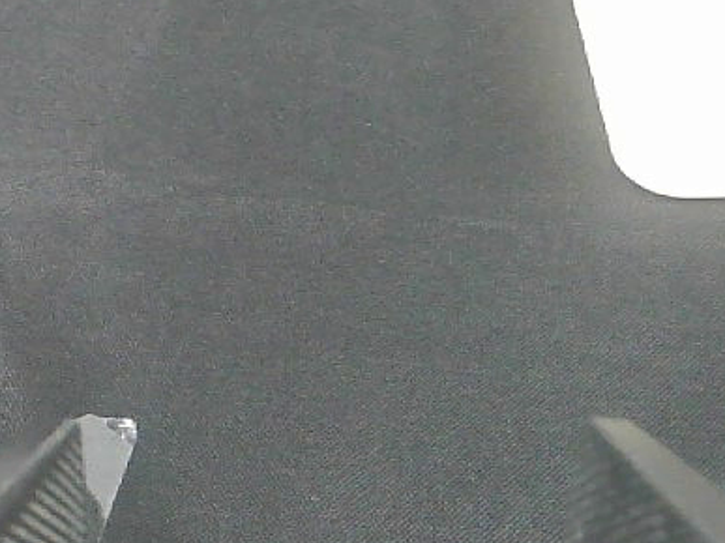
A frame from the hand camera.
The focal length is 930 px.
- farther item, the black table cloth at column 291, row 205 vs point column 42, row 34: Point column 42, row 34
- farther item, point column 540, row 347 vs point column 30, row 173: Point column 30, row 173
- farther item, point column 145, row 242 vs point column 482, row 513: Point column 145, row 242
